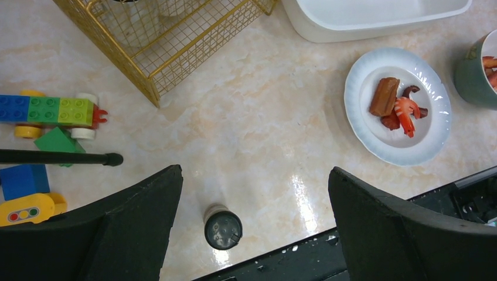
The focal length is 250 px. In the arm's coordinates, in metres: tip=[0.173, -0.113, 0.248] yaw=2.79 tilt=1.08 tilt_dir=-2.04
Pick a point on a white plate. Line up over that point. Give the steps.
White plate: at (401, 150)
Going straight down, the gripper lands at: (219, 183)
Error right in the image ≈ 0.295 m
Error up in the image ≈ 0.055 m
Image right, in the arm's axes = (cos(yaw), sin(yaw)) = (cos(2.79), sin(2.79)) = (-0.939, 0.344)
Image up, in the arm's axes = (-sin(yaw), cos(yaw)) = (-0.344, -0.939)
Move = error right · image right + error up · image up = 0.295 · (-0.939, 0.344) + 0.055 · (-0.344, -0.939) = (-0.296, 0.050) m
Goal = tip + move = (0.173, -0.113) + (-0.296, 0.050) = (-0.123, -0.063) m
Length of the move = √((-0.296)² + 0.050²) = 0.300 m
Lined up before the move (within 0.02 m)? 0.300 ≥ 0.02, so no
